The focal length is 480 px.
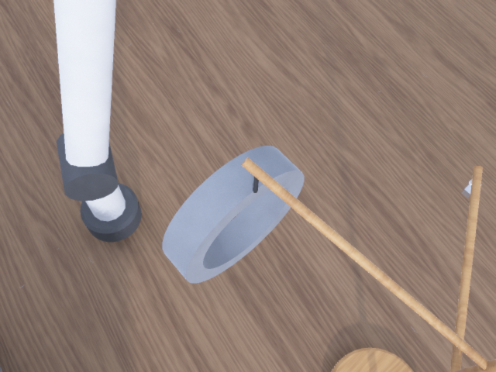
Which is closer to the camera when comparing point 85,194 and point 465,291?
point 465,291

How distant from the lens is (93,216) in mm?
563

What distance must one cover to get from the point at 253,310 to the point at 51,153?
341 mm

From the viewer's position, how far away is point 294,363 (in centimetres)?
52.7

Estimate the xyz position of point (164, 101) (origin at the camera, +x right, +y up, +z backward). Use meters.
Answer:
(-0.120, 0.122, -0.689)

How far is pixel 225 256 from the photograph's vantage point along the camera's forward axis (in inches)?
13.51

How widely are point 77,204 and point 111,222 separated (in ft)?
0.250

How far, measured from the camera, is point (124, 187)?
0.583 m

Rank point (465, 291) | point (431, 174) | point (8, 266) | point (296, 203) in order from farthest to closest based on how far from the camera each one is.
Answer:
point (431, 174), point (8, 266), point (465, 291), point (296, 203)

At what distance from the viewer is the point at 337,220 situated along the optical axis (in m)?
0.611

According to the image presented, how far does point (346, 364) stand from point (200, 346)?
0.530 feet

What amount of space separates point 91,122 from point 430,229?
17.09 inches

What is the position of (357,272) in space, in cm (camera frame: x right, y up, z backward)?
(13.3, -10.5, -57.9)

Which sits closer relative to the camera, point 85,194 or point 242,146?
point 85,194

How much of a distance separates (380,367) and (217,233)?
0.331m

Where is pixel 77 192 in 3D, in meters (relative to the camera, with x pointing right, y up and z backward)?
(-0.169, -0.007, -0.471)

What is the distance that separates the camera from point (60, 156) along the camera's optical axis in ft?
1.549

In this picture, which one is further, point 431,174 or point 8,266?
point 431,174

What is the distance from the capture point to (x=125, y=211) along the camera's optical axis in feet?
1.862

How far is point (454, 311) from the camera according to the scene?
0.560 meters

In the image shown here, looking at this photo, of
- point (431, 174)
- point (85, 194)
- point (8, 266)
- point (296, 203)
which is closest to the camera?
point (296, 203)

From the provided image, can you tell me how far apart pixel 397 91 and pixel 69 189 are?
1.617ft

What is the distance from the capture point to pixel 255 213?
35.6cm
